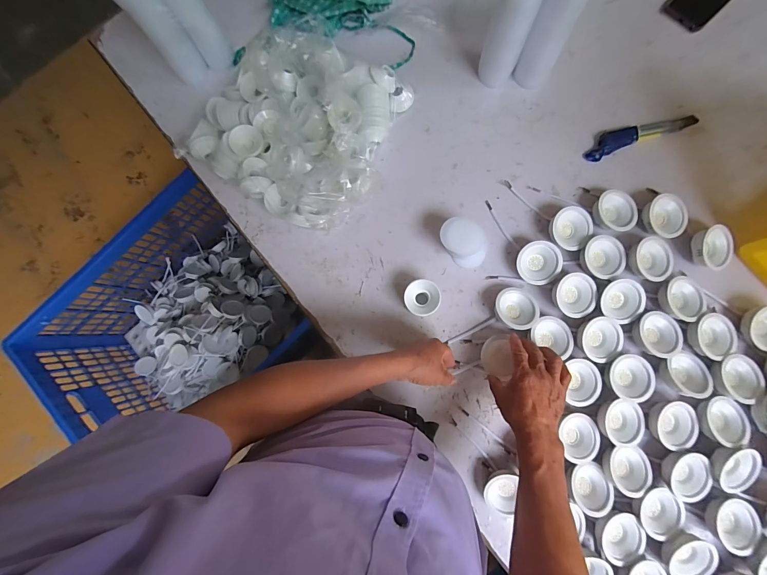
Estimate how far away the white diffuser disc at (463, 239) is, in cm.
53.4
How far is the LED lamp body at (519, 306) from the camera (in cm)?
55.0
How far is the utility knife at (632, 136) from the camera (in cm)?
58.2
